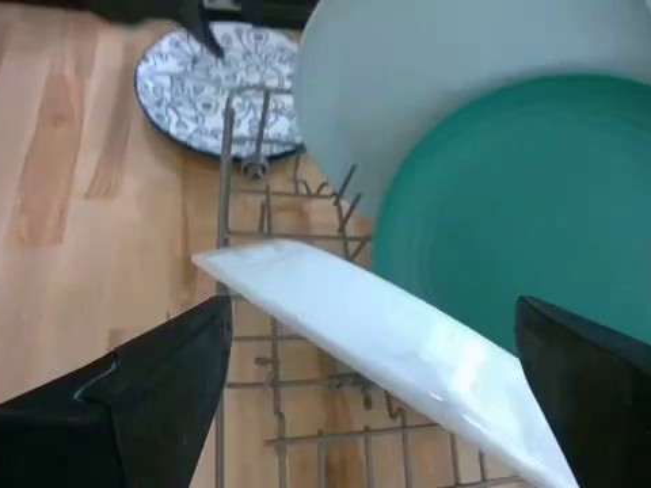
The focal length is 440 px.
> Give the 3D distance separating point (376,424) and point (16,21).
approx. 58.3cm
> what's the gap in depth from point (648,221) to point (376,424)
approx. 8.6cm
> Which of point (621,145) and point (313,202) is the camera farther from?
point (313,202)
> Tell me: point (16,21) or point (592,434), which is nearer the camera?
point (592,434)
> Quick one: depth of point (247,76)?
approx. 50.9cm
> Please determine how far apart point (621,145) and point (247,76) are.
approx. 39.1cm
